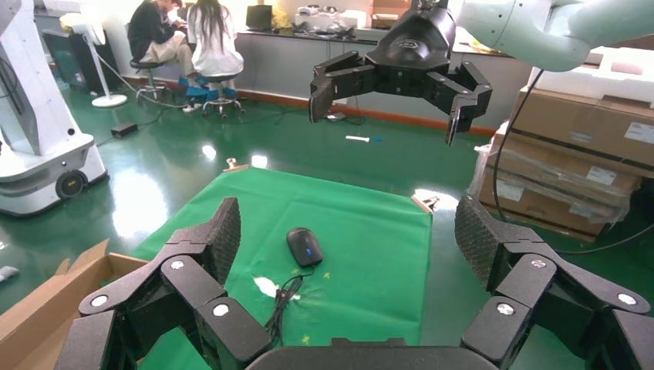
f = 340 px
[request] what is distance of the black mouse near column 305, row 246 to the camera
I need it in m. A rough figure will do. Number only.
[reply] 0.7
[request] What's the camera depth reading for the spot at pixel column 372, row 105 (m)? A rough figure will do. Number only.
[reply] 3.4
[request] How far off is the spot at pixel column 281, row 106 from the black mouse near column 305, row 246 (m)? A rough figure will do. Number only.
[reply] 3.1
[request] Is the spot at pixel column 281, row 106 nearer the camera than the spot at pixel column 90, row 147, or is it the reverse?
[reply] spot at pixel column 90, row 147
